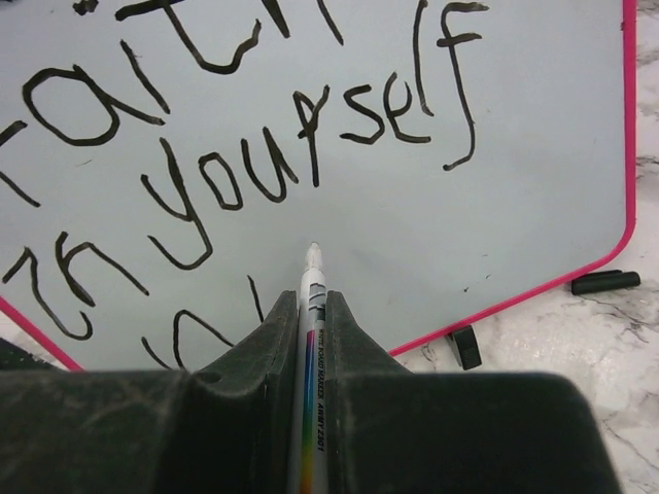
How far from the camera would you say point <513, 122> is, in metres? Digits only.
0.205
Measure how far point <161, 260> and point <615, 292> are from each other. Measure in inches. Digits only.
11.5
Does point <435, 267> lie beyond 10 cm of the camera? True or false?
True.
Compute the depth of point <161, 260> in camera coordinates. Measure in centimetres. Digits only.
21.2
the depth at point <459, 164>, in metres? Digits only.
0.211
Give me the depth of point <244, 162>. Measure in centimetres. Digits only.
19.4
